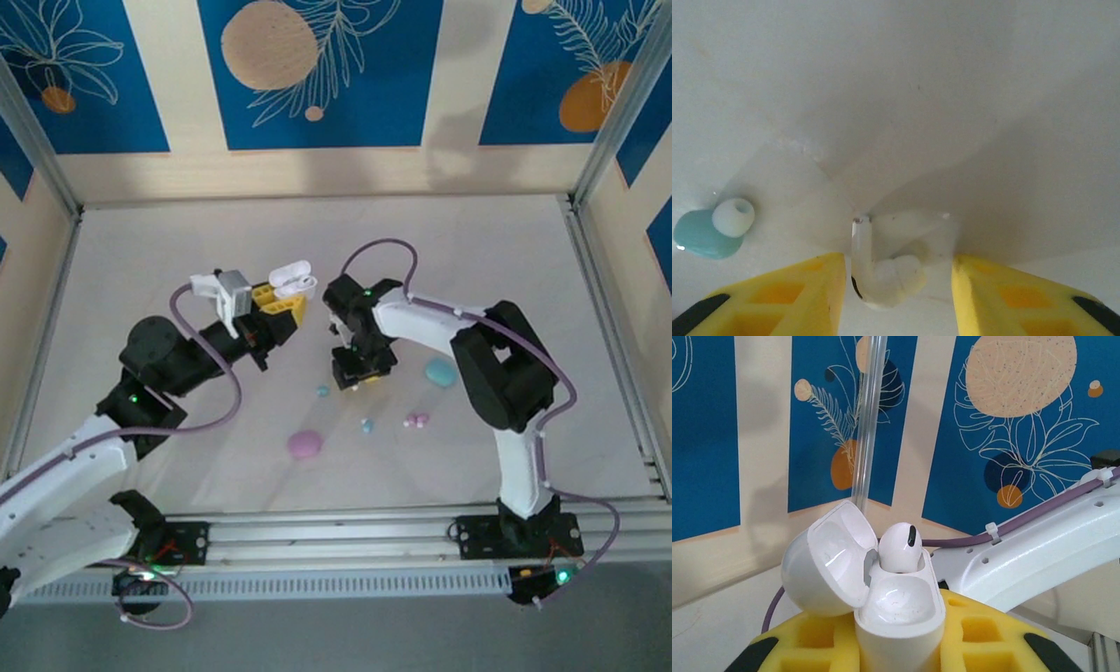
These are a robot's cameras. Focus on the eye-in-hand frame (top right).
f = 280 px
Q: From the wrist camera view, how far is the white earbud at (886, 280) from the fingertips?
A: 0.3 inches
